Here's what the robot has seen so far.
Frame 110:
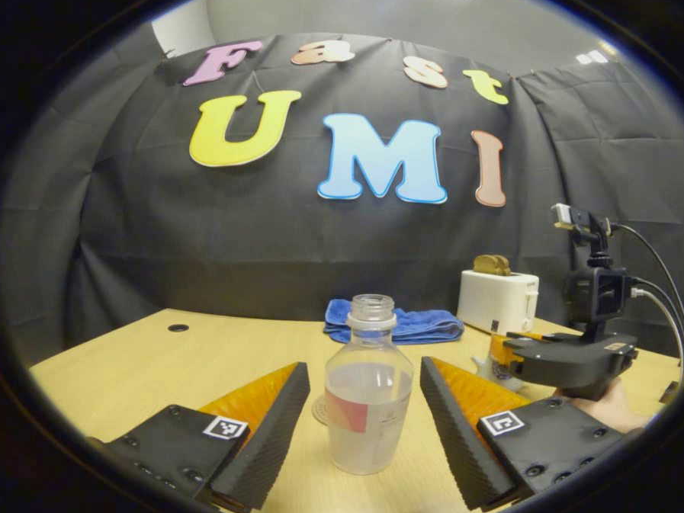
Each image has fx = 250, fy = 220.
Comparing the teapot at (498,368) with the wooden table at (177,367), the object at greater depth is the wooden table.
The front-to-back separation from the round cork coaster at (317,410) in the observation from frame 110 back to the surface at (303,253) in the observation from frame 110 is 0.337 m.
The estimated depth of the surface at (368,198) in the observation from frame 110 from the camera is 0.634 m.
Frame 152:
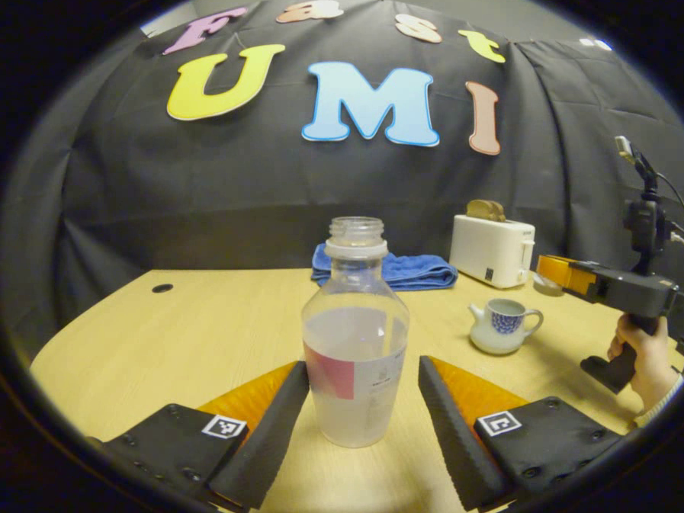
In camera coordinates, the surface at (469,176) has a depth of 0.598 m.
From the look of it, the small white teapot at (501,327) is 0.261 m from the camera.
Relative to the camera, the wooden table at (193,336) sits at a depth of 0.334 m.
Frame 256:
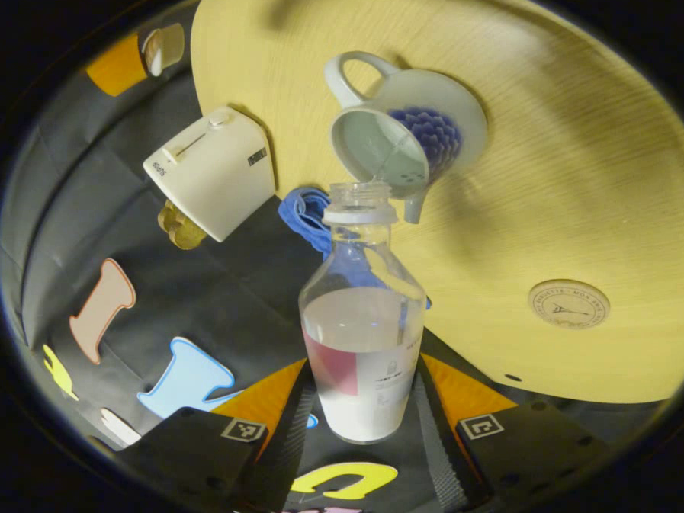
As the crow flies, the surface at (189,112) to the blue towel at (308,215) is 0.467 m.
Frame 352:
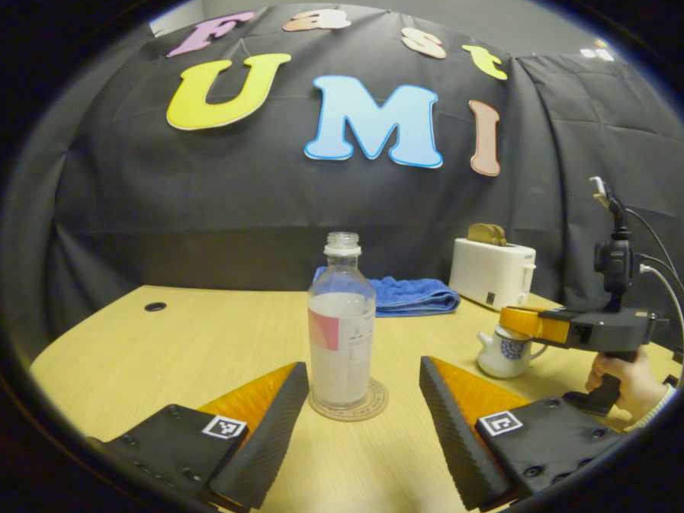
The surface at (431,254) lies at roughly 0.667 m from the camera.
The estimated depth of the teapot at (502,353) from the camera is 0.257 m.
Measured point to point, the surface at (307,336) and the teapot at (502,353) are 0.322 m apart.
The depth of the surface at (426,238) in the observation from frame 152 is 0.631 m.
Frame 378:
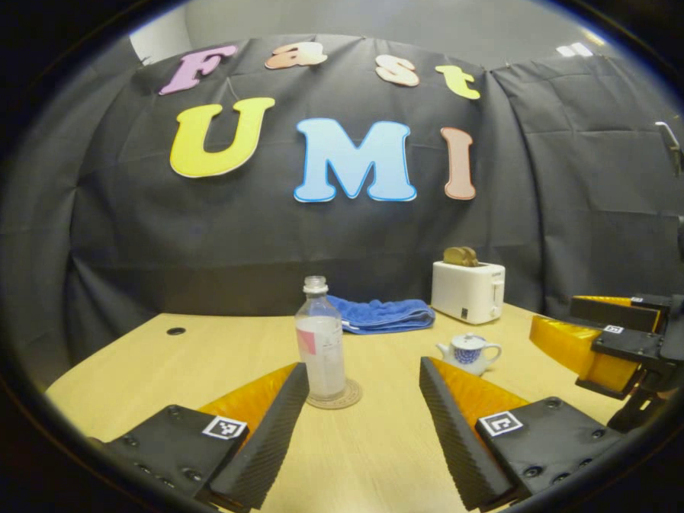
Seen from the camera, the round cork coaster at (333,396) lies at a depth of 0.304 m.
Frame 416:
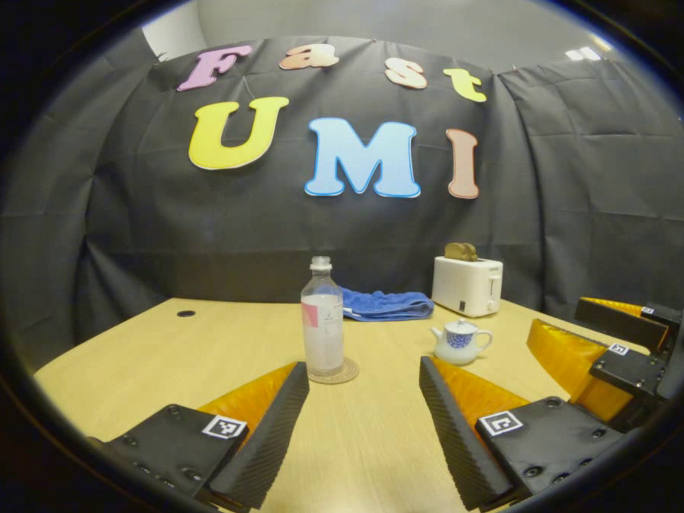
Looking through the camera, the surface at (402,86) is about 0.735 m away.
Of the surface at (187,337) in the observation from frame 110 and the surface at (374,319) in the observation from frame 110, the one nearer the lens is the surface at (374,319) in the observation from frame 110.
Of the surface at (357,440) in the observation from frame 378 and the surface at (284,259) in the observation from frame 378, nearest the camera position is the surface at (357,440) in the observation from frame 378.
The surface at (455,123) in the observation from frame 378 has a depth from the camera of 0.750 m.
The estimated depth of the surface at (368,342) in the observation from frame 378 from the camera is 0.541 m.
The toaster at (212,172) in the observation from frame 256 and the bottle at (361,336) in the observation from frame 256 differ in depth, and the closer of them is the bottle.
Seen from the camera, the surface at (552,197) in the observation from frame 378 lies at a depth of 0.623 m.
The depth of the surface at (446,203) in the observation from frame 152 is 0.613 m.
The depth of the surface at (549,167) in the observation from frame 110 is 0.700 m.
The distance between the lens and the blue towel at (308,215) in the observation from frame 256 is 0.360 m.
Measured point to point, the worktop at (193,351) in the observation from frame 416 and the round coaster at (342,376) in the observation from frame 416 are 0.323 m apart.
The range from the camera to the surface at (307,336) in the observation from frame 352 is 0.412 m.
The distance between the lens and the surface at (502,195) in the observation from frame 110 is 0.671 m.
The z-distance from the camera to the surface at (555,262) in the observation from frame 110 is 0.671 m.
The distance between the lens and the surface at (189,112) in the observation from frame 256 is 0.403 m.
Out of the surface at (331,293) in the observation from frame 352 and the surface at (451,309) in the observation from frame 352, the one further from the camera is the surface at (451,309) in the observation from frame 352.
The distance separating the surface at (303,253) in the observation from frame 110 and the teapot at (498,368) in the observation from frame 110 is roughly 0.517 m.
